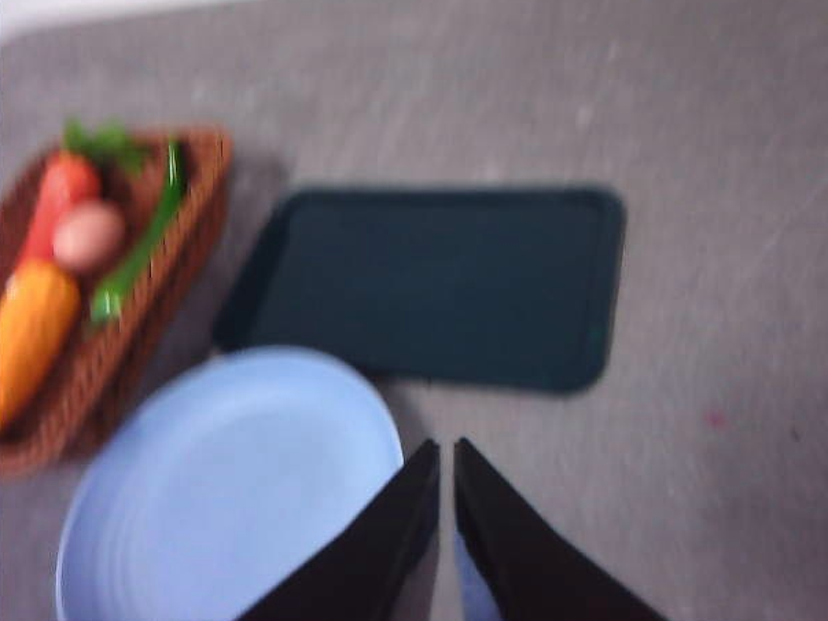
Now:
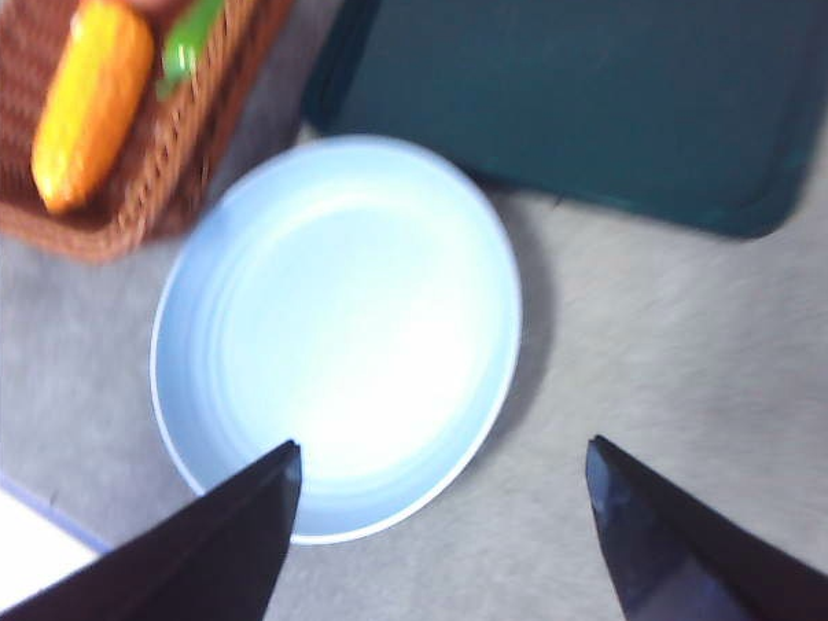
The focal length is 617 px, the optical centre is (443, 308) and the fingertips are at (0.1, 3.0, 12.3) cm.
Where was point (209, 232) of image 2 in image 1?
[122, 445]
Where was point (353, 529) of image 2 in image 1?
out of view
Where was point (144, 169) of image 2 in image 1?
[63, 397]
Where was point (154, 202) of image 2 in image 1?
[76, 419]
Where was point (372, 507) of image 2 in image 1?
out of view
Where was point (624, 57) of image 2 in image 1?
[468, 272]
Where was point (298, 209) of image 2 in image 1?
[207, 417]
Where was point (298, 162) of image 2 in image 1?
[209, 377]
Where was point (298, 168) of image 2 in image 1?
[209, 382]
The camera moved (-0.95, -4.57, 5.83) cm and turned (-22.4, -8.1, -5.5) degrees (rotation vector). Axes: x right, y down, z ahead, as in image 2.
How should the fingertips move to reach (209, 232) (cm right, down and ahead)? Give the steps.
In image 1: (122, 445)
Lens distortion: small
With the camera's turn undone = (122, 445) rotated by (22.4, 8.1, 5.5) degrees = (227, 174)
Disparity in y = 174 - 232 = -58 px
Pixels from centre = 174 - 308 = -134 px
Depth = (focal length * move down - pixels from centre * move ahead) / disparity = (617 * (-4.57) - (-134) * 5.83) / (-58) = (-2819.69 - (-781.22)) / (-58) = -2038.47 / (-58) = 35.1 cm
Right of the camera = (x - centre x) * depth / focal length = (209 - 443) * 35.1 / 617 = -13.3 cm
Down from the camera = (y - centre y) * depth / focal length = (232 - 308) * 35.1 / 617 = -4.3 cm
Offset = (right, down, depth) - fingertips = (-13.3, -4.3, 35.1) - (0.1, 3.0, 12.3) = (-13.4, -7.3, 22.8) cm
Is that point where the fingertips would close? no
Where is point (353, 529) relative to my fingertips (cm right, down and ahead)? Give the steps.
In image 1: out of view, so can't triangulate
Depth ~ 27.5 cm
Right of the camera = (x - centre x) * depth / focal length = (353 - 443) * 27.5 / 617 = -4.0 cm
Down from the camera = (y - centre y) * depth / focal length = (529 - 308) * 27.5 / 617 = 9.9 cm
Offset = (right, down, depth) - fingertips = (-4.0, 9.9, 27.5) - (0.1, 3.0, 12.3) = (-4.1, 6.9, 15.2) cm
Is that point where the fingertips would close? no
